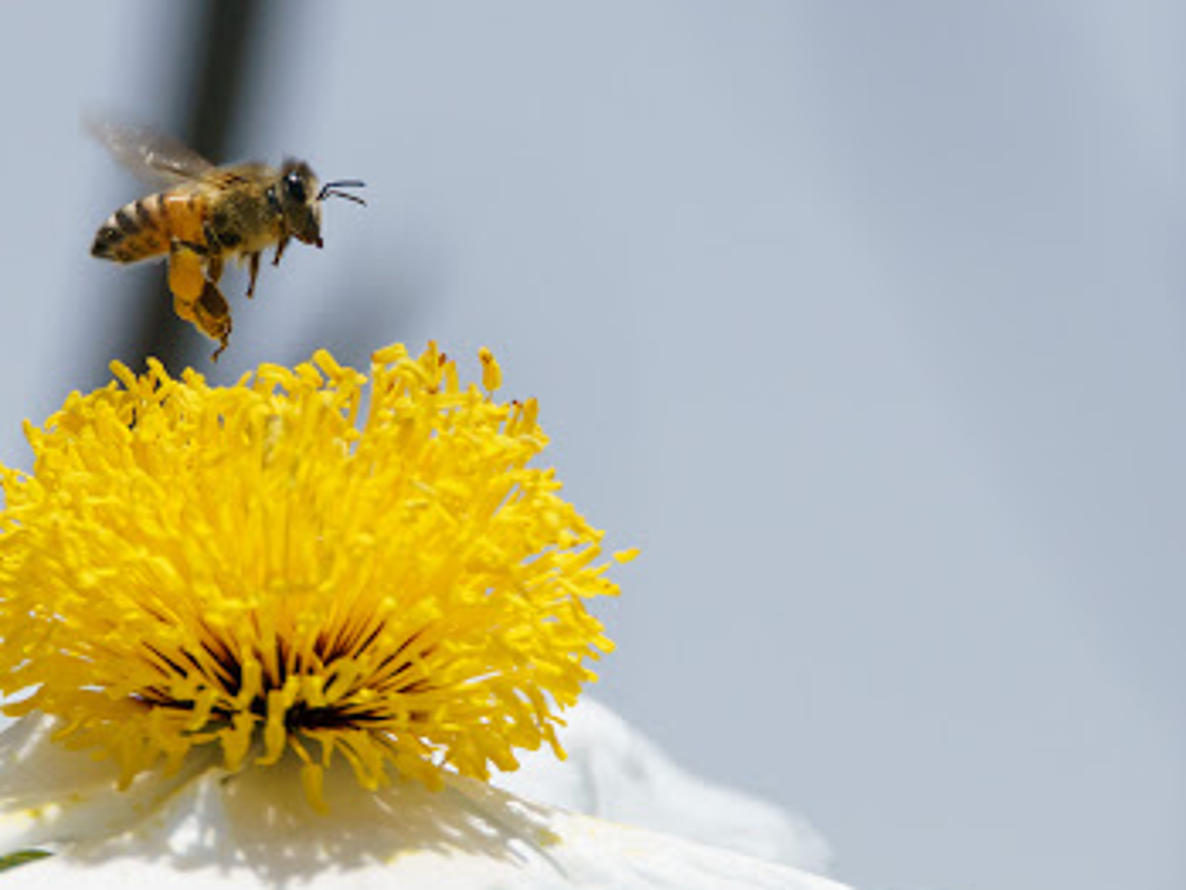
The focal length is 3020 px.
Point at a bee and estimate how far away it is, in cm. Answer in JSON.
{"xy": [208, 219], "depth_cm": 16.3}
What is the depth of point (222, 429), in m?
0.139
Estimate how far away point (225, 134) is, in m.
0.148
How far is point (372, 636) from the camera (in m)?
0.136
